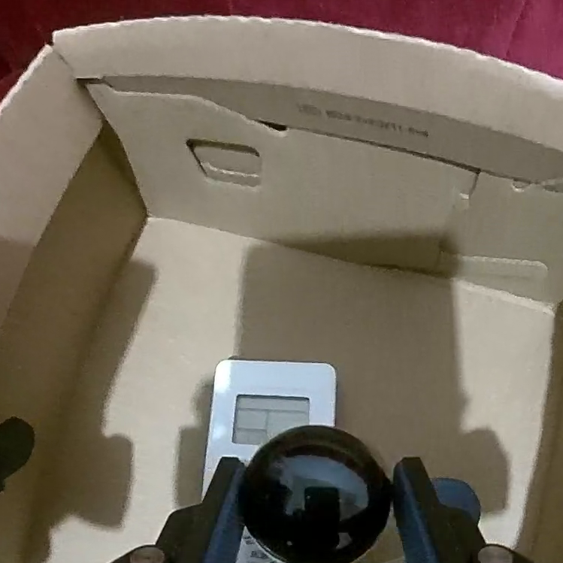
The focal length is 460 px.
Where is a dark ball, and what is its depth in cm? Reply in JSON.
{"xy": [315, 499], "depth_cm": 10.1}
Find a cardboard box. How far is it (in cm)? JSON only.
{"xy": [519, 272], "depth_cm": 17.6}
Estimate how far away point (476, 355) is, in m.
0.189
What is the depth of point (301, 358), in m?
0.190
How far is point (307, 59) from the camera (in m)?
0.107
